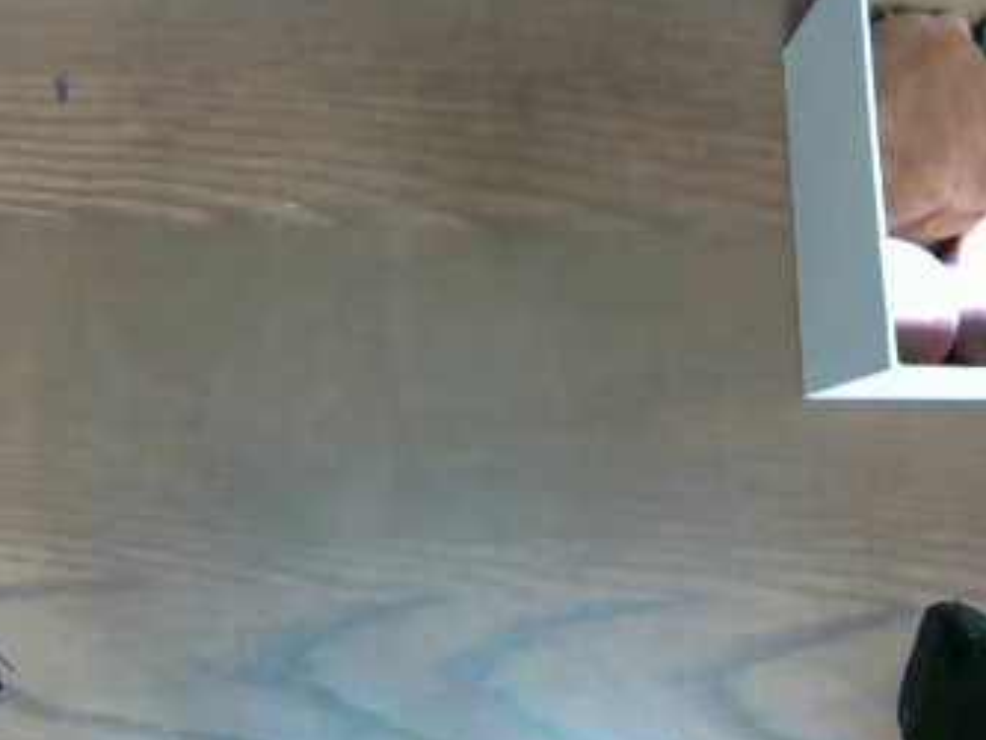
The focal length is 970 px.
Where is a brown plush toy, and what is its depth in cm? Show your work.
Location: (946, 122)
Endpoints: (937, 16), (954, 235)
Size in the image = sqrt((954 - 937)**2 + (235 - 16)**2) = 220 px
Real size ~ 9.7 cm
Depth = focal length * real size / size in the image = 970 * 9.7 / 220 = 42.8 cm
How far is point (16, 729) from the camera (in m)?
0.456
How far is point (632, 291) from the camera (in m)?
0.486
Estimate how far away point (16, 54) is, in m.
0.523
